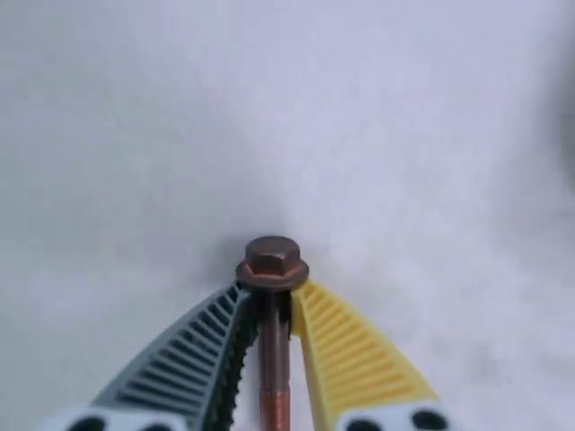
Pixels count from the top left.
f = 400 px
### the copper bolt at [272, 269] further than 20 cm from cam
No

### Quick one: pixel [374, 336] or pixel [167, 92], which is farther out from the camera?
pixel [167, 92]

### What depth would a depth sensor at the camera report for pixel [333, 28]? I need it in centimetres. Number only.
11.9

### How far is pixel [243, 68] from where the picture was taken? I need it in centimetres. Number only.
12.2

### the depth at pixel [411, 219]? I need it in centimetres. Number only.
13.4

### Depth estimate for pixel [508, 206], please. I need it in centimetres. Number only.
13.3

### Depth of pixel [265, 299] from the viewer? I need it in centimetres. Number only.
11.9

